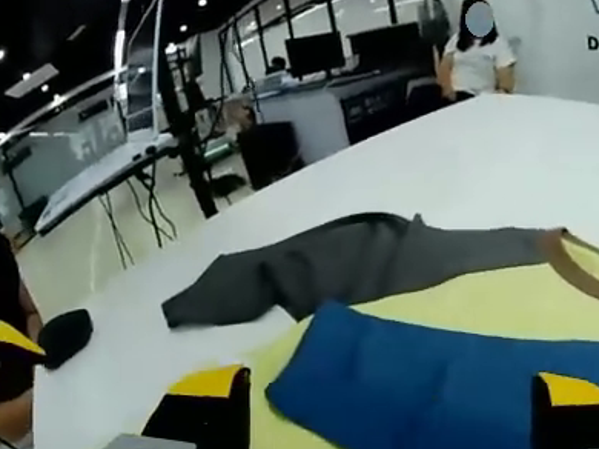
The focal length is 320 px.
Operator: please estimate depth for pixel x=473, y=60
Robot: Around 60.9 in.
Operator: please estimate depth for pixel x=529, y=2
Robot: Around 53.1 in.
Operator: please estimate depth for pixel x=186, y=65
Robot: Around 95.1 in.
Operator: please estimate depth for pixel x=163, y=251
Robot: Around 16.8 in.
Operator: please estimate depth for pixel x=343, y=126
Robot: Around 76.3 in.
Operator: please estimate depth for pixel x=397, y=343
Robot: Around 7.2 in.
